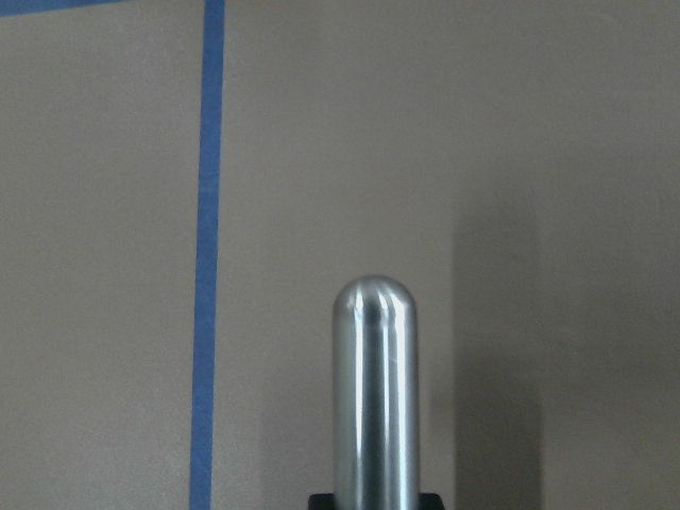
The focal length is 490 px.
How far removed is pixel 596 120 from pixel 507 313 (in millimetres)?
77

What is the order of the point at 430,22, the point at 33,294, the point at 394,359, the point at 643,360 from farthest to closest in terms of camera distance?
1. the point at 33,294
2. the point at 430,22
3. the point at 643,360
4. the point at 394,359

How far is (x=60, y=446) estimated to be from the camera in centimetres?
22.3

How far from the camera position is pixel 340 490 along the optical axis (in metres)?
0.14

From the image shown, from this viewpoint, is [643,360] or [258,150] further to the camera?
[258,150]

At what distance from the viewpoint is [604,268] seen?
0.579 feet

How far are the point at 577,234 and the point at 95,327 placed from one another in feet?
0.67

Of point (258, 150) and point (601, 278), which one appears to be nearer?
point (601, 278)

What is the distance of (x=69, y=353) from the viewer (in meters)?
0.22

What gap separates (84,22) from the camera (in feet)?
0.76

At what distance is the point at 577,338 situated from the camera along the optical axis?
0.582 feet

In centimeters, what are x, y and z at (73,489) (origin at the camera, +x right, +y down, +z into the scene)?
(-12.0, 10.4, 22.1)

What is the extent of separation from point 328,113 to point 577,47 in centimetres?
9.6

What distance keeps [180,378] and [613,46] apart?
214mm

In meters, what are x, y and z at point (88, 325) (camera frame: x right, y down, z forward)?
(-0.113, 0.031, 0.222)

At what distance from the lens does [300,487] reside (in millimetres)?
196

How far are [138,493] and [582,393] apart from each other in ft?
0.61

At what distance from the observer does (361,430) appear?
143mm

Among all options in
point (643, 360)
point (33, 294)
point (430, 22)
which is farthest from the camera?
point (33, 294)

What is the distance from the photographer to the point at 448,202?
0.19m

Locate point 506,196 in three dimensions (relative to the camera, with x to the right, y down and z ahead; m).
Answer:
(0.062, -0.023, 0.185)

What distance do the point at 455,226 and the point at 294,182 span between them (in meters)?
0.07

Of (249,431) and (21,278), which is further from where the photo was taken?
(21,278)
